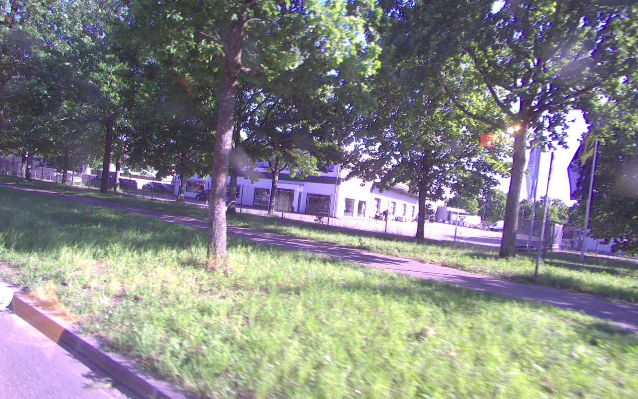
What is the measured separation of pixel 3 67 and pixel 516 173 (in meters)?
16.8

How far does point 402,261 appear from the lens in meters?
8.88

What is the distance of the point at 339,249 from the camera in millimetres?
9876

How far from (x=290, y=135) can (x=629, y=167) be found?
17.0 meters

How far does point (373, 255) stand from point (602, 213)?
1895 cm

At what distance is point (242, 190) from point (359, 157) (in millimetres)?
28139

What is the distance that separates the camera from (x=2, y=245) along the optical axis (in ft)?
18.4

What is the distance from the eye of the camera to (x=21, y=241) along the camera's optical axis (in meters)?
5.76

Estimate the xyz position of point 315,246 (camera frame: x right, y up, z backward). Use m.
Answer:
(-0.16, -1.11, -9.85)

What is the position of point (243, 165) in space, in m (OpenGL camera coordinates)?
(-4.73, 2.53, -20.04)

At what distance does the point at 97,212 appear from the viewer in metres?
11.8

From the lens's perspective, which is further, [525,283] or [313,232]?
[313,232]

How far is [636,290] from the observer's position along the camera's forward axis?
23.9 feet

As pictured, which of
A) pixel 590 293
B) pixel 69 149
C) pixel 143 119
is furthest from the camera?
pixel 69 149

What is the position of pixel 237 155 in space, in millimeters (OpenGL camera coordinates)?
(-4098, 2503, -16201)

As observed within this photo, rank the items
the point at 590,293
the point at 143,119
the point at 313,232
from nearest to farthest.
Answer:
the point at 590,293, the point at 313,232, the point at 143,119

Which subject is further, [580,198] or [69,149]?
[69,149]

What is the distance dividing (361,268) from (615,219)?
19.2 metres

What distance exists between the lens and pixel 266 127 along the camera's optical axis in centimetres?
1472

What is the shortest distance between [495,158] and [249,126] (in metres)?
12.0

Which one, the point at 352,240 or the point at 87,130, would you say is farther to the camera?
the point at 87,130

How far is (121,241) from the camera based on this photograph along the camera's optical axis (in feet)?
24.1

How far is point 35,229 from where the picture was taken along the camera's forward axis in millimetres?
7616
